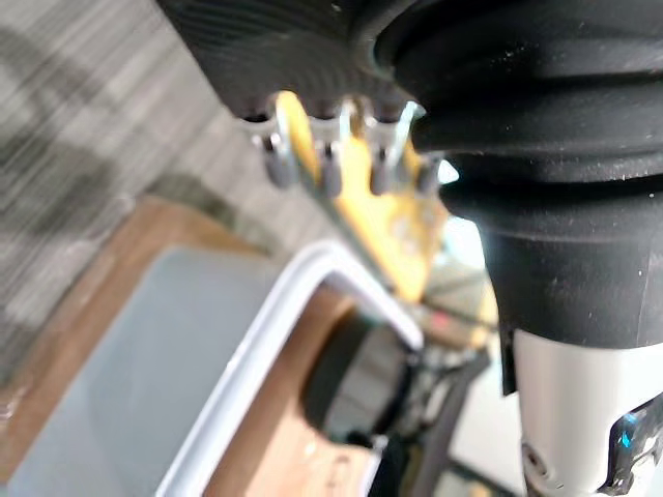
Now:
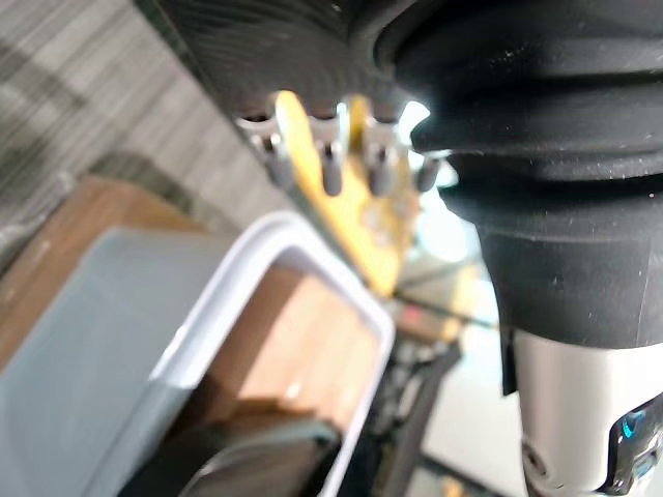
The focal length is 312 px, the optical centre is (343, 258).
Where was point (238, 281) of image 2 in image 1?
[289, 302]
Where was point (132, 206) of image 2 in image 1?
[185, 225]
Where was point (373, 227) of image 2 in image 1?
[401, 236]
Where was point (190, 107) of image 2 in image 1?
[231, 132]
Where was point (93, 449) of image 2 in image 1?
[170, 445]
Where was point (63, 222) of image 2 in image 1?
[126, 238]
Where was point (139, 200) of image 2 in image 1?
[191, 219]
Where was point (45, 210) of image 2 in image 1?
[109, 227]
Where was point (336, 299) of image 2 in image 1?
hidden
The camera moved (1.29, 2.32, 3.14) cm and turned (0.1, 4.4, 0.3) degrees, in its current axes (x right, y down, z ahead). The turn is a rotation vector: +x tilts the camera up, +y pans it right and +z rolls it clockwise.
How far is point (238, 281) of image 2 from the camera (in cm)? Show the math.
In image 1: (289, 302)
Lens distortion: small
Without the rotation = (289, 302) rotated by (-0.1, -4.4, -0.3) degrees = (264, 304)
Parallax in x = 264 - 238 = 26 px
Pixels from centre = 264 - 343 = -79 px
Depth = (focal length · move right - pixels from centre · move ahead) / parallax = (312 · 1.29 - (-79) · 3.14) / 26 = (402.48 - (-248.06)) / 26 = 650.54 / 26 = 25.0 cm
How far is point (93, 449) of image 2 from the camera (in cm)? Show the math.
In image 1: (170, 445)
Lens distortion: small
Without the rotation = (170, 445) rotated by (-0.1, -4.4, -0.3) degrees = (138, 456)
Parallax in x = 138 - 93 = 45 px
Pixels from centre = 138 - 343 = -205 px
Depth = (focal length · move right - pixels from centre · move ahead) / parallax = (312 · 1.29 - (-205) · 3.14) / 45 = (402.48 - (-643.7)) / 45 = 1046.18 / 45 = 23.2 cm
